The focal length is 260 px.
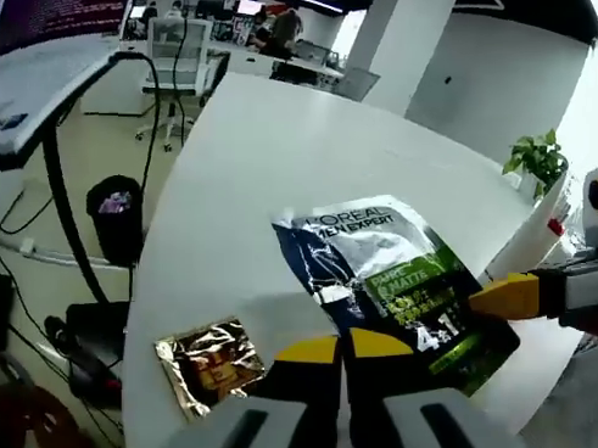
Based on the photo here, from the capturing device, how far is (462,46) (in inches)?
100.46

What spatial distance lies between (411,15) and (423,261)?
10.650 feet

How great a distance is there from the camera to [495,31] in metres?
1.98

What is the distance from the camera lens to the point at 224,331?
163mm

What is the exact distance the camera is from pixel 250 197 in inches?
11.29

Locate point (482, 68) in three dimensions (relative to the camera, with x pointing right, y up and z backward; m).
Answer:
(2.357, 2.081, -2.291)

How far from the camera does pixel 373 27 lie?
235.5cm

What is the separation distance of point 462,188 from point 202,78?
170.8 cm

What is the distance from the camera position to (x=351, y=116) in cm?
77.6

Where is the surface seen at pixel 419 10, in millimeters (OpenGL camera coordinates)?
(1285, 2496, -1963)

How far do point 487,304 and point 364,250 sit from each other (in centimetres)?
9.0

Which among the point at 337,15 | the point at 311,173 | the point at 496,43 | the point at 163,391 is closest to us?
the point at 163,391

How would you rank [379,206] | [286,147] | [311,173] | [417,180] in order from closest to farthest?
[379,206]
[311,173]
[286,147]
[417,180]

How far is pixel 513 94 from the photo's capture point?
1934 millimetres

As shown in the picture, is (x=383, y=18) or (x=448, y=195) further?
(x=383, y=18)

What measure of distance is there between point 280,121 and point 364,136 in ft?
0.76

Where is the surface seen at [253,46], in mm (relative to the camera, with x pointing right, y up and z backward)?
(-586, 1971, -2383)

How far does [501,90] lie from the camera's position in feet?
6.85

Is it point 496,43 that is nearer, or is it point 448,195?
point 448,195

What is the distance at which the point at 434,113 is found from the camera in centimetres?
314.3

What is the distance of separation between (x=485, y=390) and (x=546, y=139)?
4.420 ft

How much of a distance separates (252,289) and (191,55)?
5.952ft
